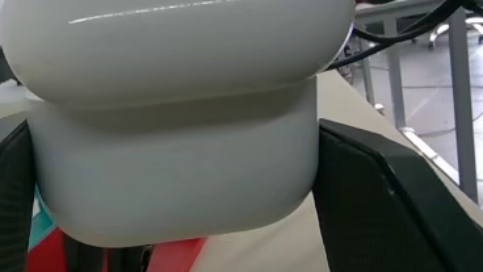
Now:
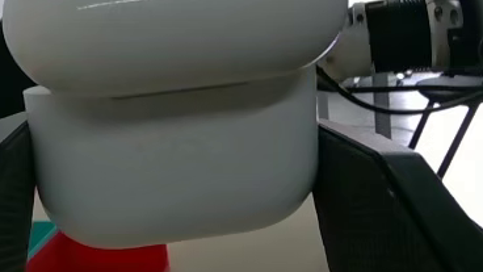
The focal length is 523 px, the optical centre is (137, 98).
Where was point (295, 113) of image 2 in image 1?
moved
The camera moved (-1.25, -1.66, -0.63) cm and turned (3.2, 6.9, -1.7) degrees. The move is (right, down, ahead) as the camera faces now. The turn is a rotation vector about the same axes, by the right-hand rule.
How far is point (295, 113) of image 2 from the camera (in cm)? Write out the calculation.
Match in image 1: it moved, so can't triangulate
Depth: about 8.6 cm
